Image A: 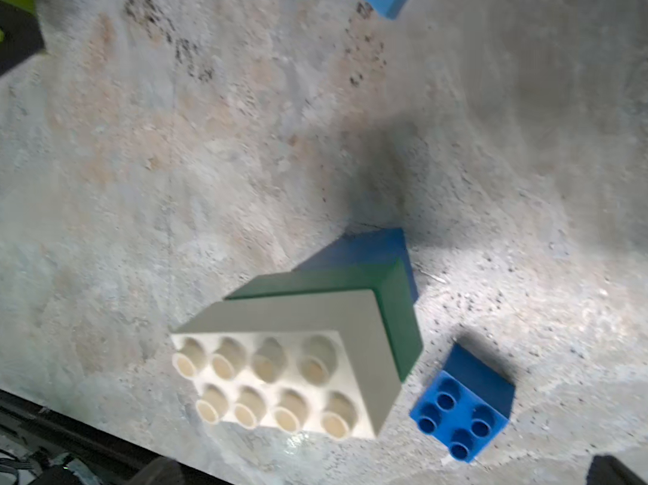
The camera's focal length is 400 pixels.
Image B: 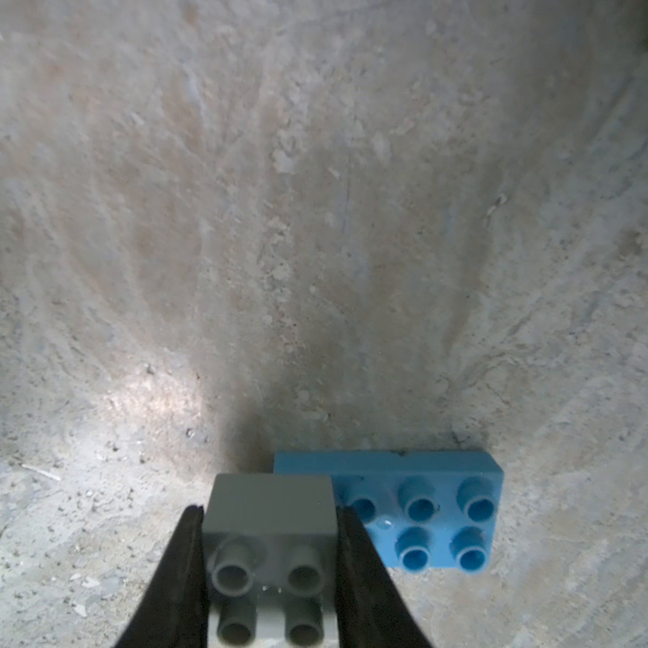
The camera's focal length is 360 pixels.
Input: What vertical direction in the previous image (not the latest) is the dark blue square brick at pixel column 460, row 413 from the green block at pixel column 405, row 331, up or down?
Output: down
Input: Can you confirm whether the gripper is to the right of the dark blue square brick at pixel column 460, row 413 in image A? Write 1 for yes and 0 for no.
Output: 0
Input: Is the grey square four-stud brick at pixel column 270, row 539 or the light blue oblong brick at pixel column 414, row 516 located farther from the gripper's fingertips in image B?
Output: light blue oblong brick
